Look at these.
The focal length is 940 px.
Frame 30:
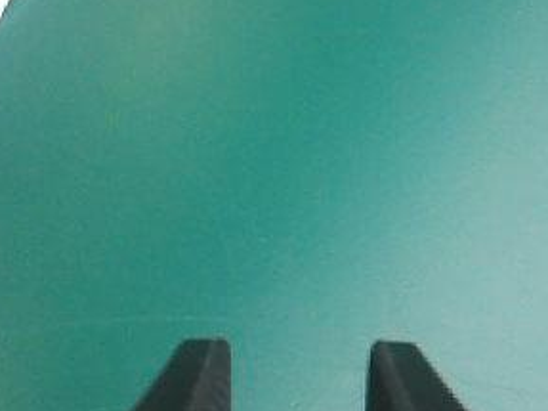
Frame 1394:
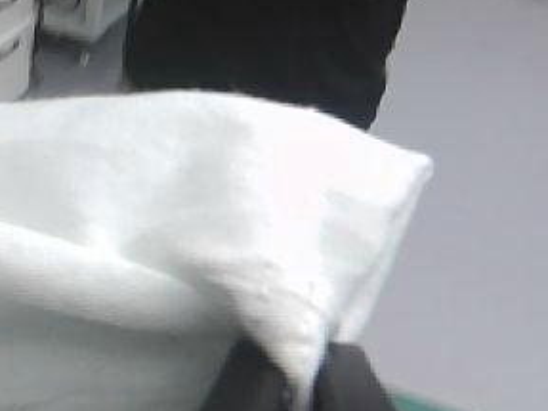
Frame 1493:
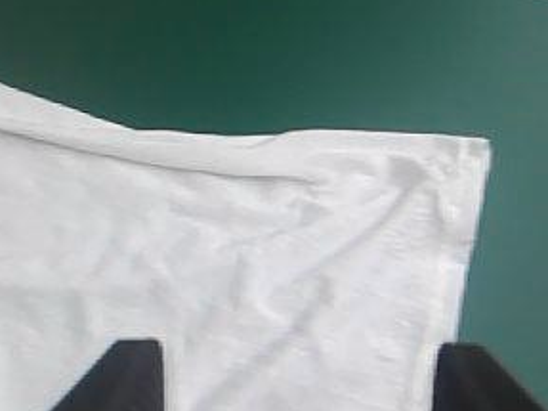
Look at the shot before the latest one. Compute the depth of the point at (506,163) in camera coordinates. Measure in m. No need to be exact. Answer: 2.99 metres.
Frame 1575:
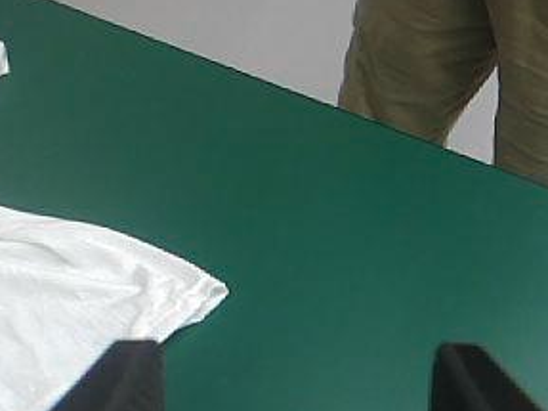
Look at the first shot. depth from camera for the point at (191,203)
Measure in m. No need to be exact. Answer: 0.37 metres.
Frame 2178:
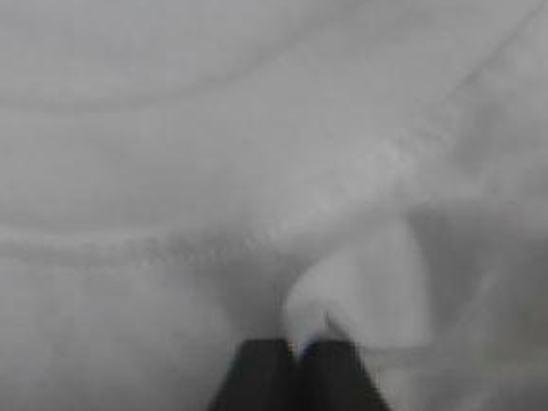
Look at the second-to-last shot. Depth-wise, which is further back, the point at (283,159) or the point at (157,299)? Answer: The point at (283,159).
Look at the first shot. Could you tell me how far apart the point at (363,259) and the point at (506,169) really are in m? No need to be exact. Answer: 0.07 metres.
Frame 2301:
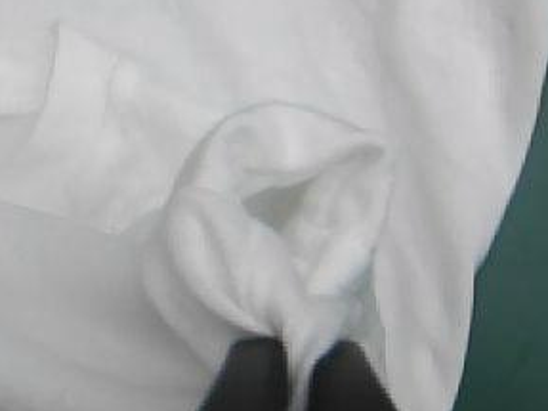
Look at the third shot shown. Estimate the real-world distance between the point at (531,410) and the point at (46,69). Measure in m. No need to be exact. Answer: 0.60 metres.
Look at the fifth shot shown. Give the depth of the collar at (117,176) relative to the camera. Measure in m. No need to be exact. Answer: 0.14 metres.
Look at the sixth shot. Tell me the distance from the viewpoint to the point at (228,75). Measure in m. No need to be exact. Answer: 0.25 metres.
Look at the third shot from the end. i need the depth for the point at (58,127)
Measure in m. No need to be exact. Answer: 0.80 metres.
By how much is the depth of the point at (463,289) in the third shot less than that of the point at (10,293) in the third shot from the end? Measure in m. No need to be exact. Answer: 0.12 metres.
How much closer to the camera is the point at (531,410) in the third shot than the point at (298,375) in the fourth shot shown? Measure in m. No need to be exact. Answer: 0.53 metres.
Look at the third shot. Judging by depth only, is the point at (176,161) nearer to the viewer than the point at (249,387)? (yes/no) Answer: No.
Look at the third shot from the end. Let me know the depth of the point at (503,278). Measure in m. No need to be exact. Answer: 0.69 metres.
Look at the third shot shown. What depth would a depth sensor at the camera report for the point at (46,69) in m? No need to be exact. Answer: 0.66 metres.
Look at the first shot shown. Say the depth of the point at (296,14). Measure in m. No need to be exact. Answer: 0.40 metres.
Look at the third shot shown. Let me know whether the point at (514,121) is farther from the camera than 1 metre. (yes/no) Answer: No.
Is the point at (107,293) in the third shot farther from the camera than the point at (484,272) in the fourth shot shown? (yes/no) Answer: No.
